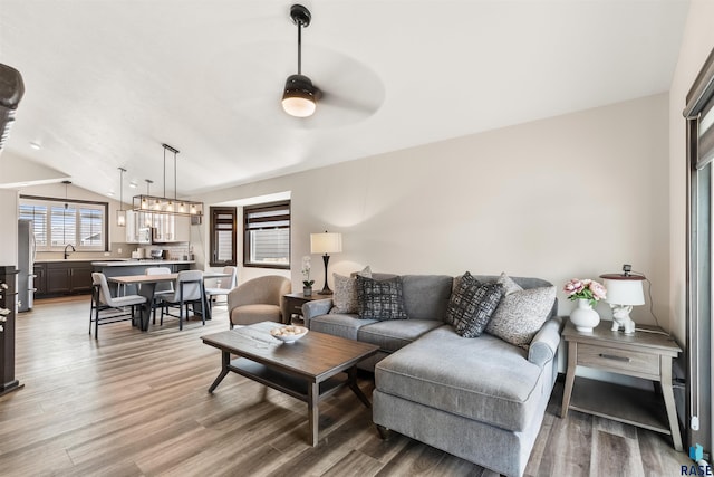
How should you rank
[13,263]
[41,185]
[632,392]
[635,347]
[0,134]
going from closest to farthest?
1. [0,134]
2. [635,347]
3. [632,392]
4. [13,263]
5. [41,185]

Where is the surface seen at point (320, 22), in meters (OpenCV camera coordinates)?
(-0.25, -1.50, 2.28)

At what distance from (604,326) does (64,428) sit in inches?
157

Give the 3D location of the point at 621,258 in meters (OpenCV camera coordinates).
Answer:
(2.15, 0.16, 2.65)

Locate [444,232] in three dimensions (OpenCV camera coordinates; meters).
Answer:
(0.95, -0.06, 3.55)

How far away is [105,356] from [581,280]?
4788mm

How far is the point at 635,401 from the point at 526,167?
6.65ft

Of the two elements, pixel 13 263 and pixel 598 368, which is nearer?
pixel 598 368

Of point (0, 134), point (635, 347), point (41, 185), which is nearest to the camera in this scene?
point (0, 134)

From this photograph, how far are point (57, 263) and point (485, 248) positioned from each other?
921cm

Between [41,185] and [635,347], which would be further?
[41,185]

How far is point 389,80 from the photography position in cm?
281

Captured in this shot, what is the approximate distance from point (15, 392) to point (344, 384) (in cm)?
283

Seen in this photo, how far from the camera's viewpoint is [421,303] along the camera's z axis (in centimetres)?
331

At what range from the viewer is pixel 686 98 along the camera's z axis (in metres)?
1.94

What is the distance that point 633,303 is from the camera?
2.22 m

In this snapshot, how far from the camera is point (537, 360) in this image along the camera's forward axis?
2029mm

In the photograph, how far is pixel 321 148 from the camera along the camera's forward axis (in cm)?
419

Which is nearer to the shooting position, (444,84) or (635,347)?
(635,347)

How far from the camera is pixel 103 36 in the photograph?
2.83 metres

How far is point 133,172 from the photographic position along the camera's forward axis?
6344 mm

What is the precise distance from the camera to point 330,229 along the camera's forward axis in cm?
466

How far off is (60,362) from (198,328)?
160 centimetres
